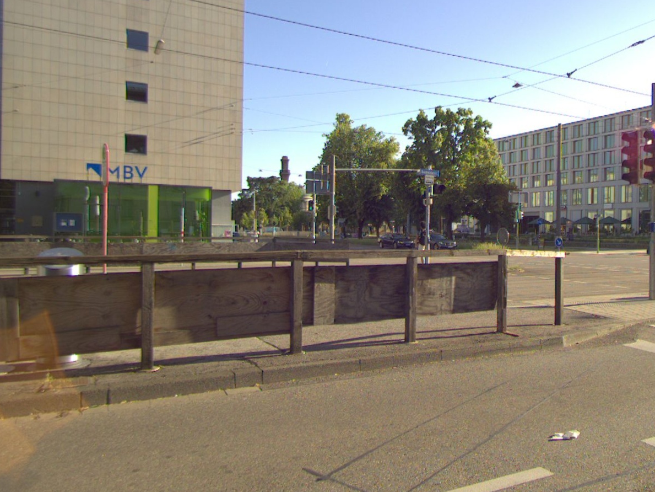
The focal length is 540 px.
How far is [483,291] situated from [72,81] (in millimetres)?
35941

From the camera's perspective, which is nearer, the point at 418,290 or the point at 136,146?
the point at 418,290

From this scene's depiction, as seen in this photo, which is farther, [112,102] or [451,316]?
[112,102]

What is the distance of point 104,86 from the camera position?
121ft

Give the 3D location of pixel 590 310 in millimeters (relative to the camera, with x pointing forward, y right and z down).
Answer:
(8910, 4567, 1091)

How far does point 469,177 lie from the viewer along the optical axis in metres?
56.8

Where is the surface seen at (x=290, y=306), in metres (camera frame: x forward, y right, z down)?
(5.86, -0.37, 0.61)

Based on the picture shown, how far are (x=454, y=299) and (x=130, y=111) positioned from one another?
3522cm

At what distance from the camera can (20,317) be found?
5.02m

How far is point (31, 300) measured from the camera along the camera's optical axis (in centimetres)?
506

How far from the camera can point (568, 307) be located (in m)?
9.23

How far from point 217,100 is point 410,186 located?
34058mm

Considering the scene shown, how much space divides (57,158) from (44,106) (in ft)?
9.98

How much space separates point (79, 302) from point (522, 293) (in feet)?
30.3

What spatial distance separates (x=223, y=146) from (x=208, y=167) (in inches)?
71.8

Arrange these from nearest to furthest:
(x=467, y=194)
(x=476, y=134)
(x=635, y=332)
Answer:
(x=635, y=332) < (x=467, y=194) < (x=476, y=134)

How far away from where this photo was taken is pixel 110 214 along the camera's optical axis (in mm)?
33418

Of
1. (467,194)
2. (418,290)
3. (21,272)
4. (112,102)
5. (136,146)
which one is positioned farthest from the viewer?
(467,194)

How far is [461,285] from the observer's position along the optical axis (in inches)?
265

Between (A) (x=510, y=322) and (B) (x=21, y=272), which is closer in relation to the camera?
(B) (x=21, y=272)

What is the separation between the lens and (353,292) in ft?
20.4

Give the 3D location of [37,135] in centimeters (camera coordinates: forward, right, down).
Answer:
(3586, -1738, -653)

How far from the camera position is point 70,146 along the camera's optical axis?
36468 millimetres
